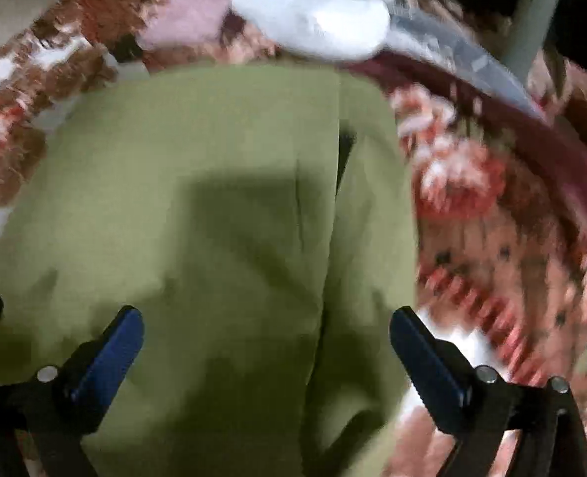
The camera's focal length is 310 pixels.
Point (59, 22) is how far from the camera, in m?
About 0.44m.
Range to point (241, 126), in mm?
It's 204mm away.
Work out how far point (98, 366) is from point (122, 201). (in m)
Straight line: 0.14m.
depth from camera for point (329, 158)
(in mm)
It's roughly 193mm from the lens.
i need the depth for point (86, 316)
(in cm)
Depth: 14cm.
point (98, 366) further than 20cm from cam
no
